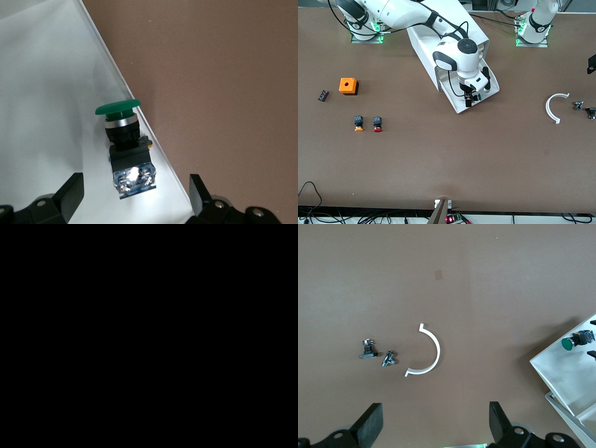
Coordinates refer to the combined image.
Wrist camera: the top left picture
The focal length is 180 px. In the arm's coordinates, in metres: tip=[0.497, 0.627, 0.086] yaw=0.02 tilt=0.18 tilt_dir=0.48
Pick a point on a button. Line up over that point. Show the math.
Button: at (124, 140)
Where the gripper would land: (138, 178)
Gap right in the picture ≈ -0.012 m
Gap up in the picture ≈ 0.037 m
Picture right, in the arm's axes = (cos(yaw), sin(yaw)) = (cos(0.02), sin(0.02)) = (1.000, 0.020)
Picture up, in the arm's axes = (-sin(yaw), cos(yaw)) = (-0.020, 1.000)
Move = gap right × picture right + gap up × picture up = -0.012 × (1.000, 0.020) + 0.037 × (-0.020, 1.000) = (-0.013, 0.037) m
Goal = tip + move = (0.497, 0.627) + (-0.013, 0.037) = (0.484, 0.664) m
Distance to move = √((-0.013)² + 0.037²) = 0.039 m
Already lined up (within 0.02 m)? 0.039 ≥ 0.02, so no
